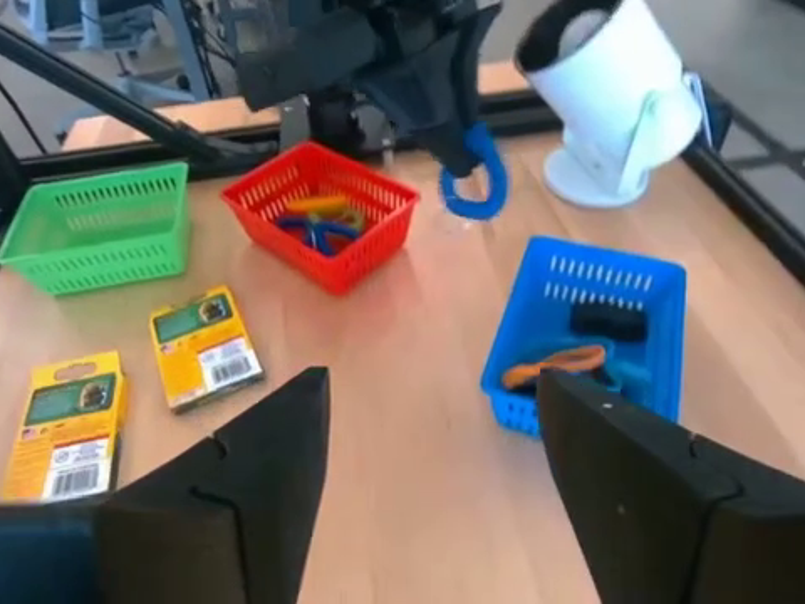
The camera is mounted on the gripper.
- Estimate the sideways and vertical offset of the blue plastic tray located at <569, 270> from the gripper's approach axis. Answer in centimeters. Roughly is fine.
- Aligning the claw with the blue plastic tray located at <569, 270> in the gripper frame takes 13 centimeters to the right and 7 centimeters down.
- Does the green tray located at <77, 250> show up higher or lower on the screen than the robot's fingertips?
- In the picture, the green tray located at <77, 250> appears higher than the robot's fingertips.
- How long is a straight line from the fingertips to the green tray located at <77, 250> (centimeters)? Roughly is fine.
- The fingertips are 45 centimeters from the green tray located at <77, 250>.
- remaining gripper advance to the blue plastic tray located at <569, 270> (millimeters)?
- The blue plastic tray located at <569, 270> is 312 millimeters ahead.
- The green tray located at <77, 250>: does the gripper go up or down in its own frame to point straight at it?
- In the tool frame, the vertical direction toward the green tray located at <77, 250> is down.
